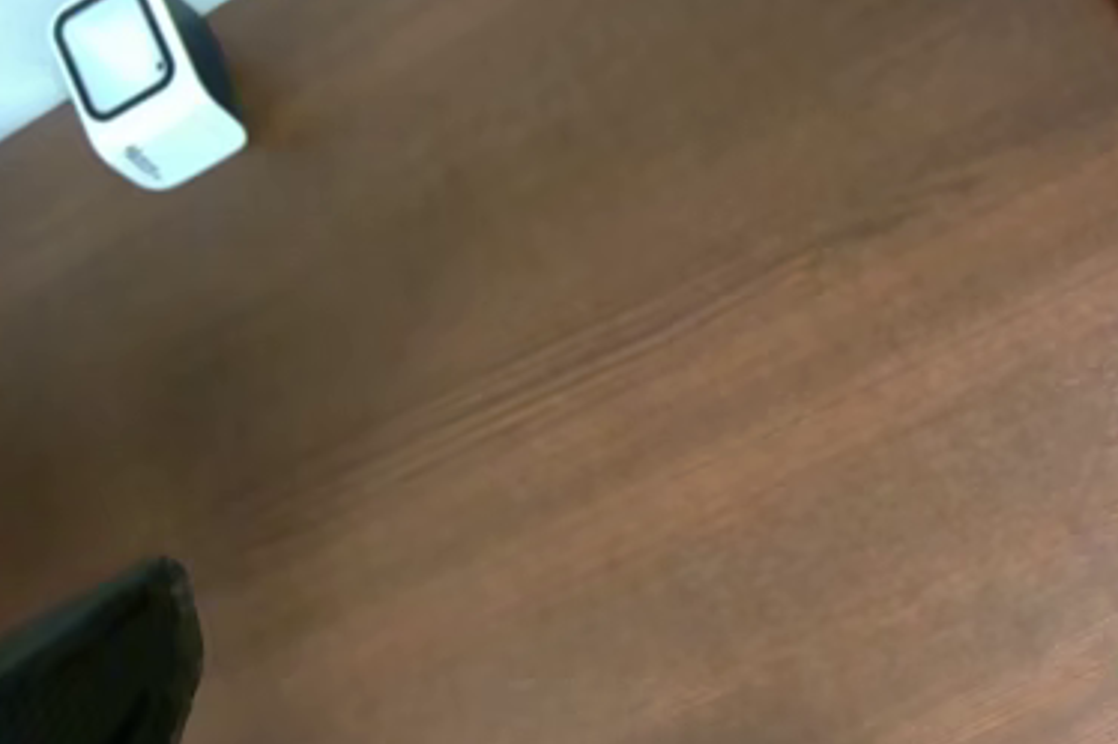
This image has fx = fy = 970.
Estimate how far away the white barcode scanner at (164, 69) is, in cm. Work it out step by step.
Physical size ≈ 10.2 cm
Edges: (78, 113), (217, 43)
Size in the image = sqrt((217 - 78)^2 + (113 - 43)^2) = 156 px
Depth = focal length * physical size / size in the image = 970 * 10.2 / 156 = 63.4 cm
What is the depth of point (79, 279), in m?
0.699
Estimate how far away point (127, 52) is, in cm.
64.9
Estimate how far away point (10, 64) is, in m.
0.727
